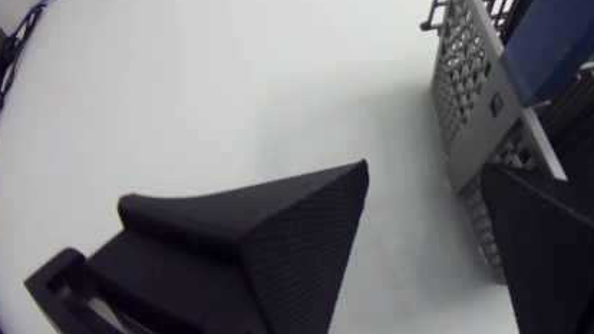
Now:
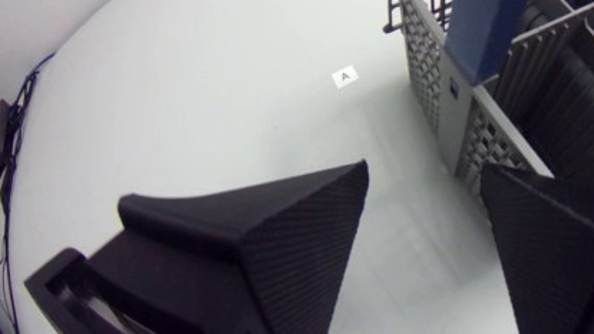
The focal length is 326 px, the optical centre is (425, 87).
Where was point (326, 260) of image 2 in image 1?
on the gripper
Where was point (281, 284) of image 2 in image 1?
on the gripper
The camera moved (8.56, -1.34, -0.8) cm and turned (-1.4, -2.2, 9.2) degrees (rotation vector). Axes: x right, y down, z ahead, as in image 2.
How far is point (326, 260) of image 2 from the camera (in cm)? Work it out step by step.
Match in image 1: it moves with the camera, so can't triangulate
Depth ≈ 7.5 cm
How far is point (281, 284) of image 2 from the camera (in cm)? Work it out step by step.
Match in image 1: it moves with the camera, so can't triangulate
Depth ≈ 5.1 cm
